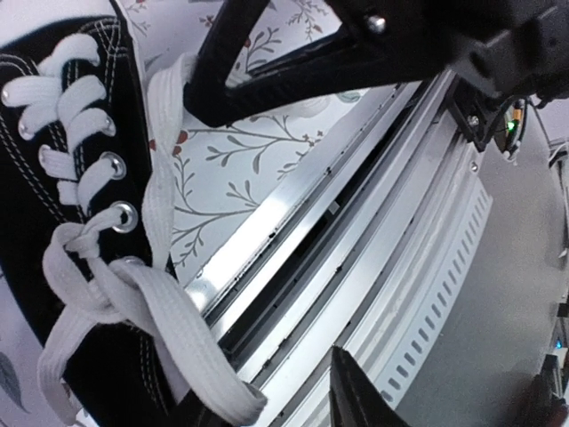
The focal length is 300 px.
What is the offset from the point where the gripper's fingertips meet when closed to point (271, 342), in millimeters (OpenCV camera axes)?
(-6, 19, 57)

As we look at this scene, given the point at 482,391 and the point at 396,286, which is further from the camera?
the point at 482,391

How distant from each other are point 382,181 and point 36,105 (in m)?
0.196

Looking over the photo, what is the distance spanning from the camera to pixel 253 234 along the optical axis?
0.155 metres

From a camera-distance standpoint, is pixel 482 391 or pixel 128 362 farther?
pixel 482 391

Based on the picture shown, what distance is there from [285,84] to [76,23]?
3.53 inches

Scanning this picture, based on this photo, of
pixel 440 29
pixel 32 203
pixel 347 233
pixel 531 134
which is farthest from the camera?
pixel 531 134

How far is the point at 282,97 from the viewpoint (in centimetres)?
9.0

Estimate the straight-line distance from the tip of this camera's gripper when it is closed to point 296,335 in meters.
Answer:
0.068

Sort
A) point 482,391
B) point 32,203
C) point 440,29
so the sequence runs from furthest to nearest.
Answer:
point 482,391
point 32,203
point 440,29

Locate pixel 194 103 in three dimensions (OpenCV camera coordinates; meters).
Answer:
(-0.028, -0.034, 0.090)

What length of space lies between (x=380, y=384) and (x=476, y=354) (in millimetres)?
139

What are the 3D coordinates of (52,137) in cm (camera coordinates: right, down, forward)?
(-7.7, -2.4, 8.0)

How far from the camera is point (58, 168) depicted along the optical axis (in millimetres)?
78

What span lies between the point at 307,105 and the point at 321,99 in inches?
0.52

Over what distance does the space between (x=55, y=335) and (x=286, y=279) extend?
0.378 feet

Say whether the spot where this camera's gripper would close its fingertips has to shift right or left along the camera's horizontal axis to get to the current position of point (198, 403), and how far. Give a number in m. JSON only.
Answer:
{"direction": "left", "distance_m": 0.021}

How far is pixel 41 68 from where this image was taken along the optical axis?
0.080 meters

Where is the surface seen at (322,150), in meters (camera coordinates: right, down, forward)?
(0.024, -0.035, 0.179)

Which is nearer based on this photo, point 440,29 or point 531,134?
point 440,29

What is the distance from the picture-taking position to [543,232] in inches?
13.83

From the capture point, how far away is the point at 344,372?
8.1 cm

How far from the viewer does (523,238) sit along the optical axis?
30.3 centimetres

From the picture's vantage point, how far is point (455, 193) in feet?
0.766

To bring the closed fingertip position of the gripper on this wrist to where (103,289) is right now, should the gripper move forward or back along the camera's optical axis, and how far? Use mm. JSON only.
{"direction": "back", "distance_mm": 22}

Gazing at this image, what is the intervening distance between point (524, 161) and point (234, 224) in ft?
1.365

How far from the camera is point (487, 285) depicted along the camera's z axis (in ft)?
0.815
